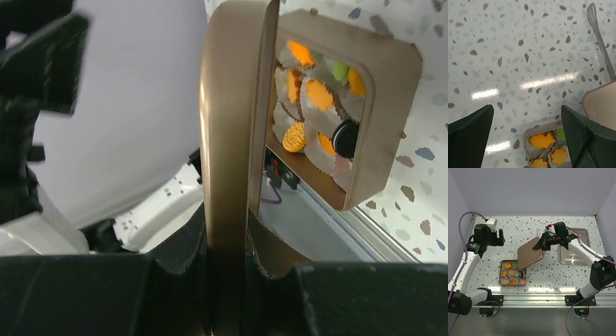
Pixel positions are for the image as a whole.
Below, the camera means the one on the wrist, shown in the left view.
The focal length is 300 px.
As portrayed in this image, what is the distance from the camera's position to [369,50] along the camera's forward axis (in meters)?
0.245

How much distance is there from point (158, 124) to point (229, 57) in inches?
28.86

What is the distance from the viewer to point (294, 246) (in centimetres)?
70.3

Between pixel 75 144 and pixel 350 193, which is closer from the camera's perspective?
pixel 350 193

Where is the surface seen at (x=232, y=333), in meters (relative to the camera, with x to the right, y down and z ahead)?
(0.003, 0.059, 0.104)

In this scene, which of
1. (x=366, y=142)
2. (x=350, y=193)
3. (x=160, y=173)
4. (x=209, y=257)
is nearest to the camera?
(x=209, y=257)

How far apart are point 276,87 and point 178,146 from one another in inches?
18.90

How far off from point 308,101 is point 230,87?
13.21 inches

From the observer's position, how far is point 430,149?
0.266 metres

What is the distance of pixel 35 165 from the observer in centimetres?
69.4

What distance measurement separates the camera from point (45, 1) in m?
0.279

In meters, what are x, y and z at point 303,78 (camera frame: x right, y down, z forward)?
(0.098, -0.111, 0.363)

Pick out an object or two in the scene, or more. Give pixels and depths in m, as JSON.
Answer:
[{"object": "tin", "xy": [391, 97], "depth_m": 0.244}, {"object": "lid", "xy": [233, 111], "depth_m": 0.069}]

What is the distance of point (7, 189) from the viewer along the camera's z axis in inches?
13.20

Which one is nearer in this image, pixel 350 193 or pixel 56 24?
pixel 56 24

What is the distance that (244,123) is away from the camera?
0.230ft

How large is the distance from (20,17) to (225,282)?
324mm

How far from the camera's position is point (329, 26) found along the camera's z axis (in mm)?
295
